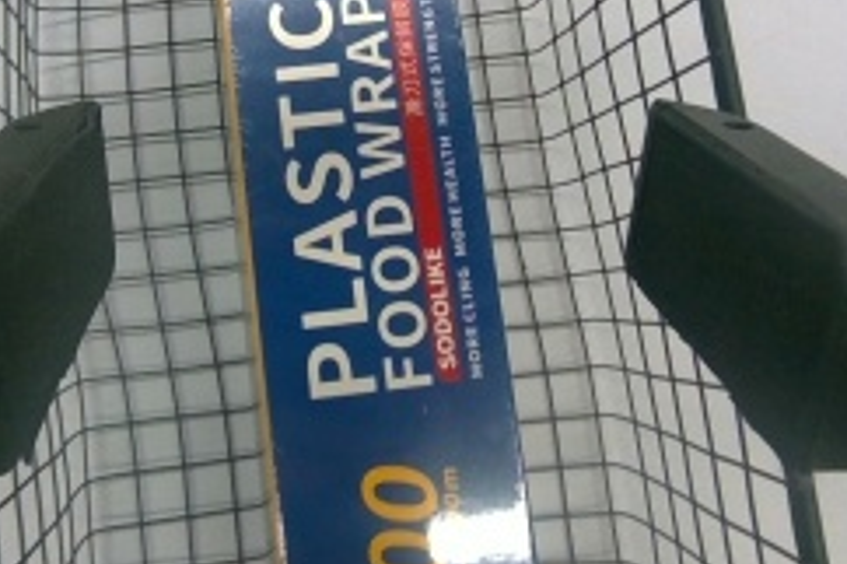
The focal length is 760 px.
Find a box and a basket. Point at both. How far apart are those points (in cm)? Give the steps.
Box: pixel (379, 338), depth ≈ 15.6 cm
Basket: pixel (670, 506), depth ≈ 20.8 cm
Gap across the image ≈ 10.2 cm
Depth gap = 20.8 - 15.6 = 5.2 cm
Straight-line distance = √(gap across the image² + depth gap²) = √(10.2² + 5.2²) = 11.4 cm
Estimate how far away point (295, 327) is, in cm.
15.6
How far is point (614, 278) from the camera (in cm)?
21.7
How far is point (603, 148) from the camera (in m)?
0.22
